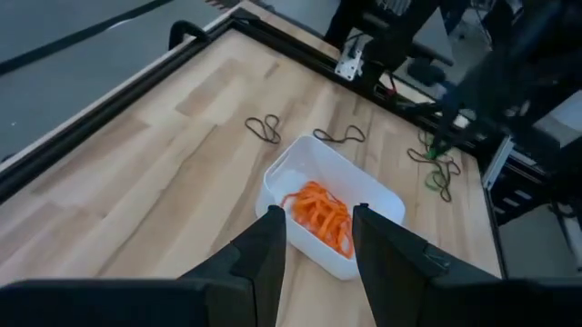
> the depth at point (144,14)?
208.8 centimetres
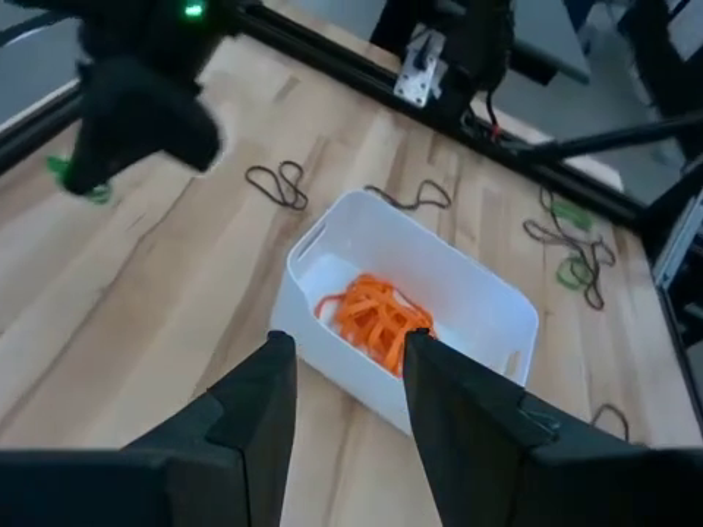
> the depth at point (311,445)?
34.3 centimetres
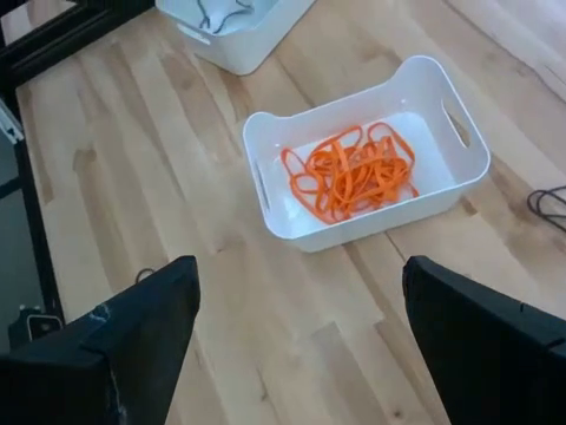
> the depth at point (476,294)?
8.2 centimetres
